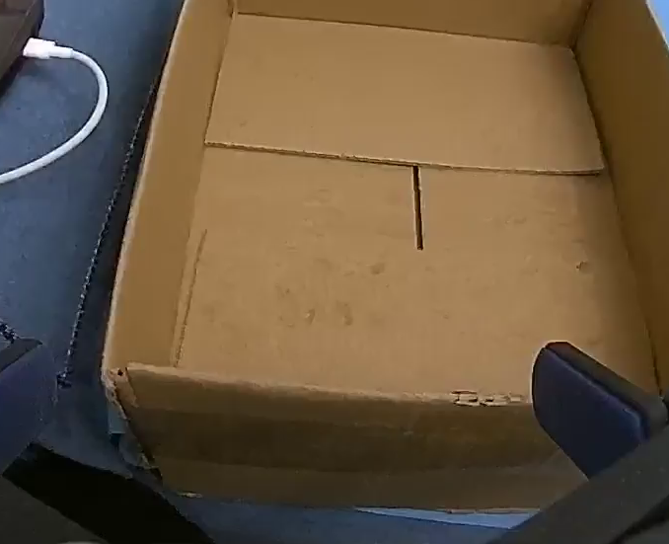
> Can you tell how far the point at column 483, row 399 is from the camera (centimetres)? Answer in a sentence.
The z-distance from the camera to the point at column 483, row 399 is 26.9 cm.
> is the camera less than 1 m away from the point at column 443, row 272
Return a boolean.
true
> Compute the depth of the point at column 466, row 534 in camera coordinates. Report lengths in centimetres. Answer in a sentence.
Along the camera's viewing axis, the point at column 466, row 534 is 36.9 cm out.
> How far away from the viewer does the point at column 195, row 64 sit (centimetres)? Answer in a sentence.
The point at column 195, row 64 is at a depth of 40.5 cm.
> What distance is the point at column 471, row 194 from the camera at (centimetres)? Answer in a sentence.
The estimated depth of the point at column 471, row 194 from the camera is 45.1 cm.
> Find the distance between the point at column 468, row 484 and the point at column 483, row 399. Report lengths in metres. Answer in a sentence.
Going straight from the point at column 468, row 484 to the point at column 483, row 399 covers 0.088 m.
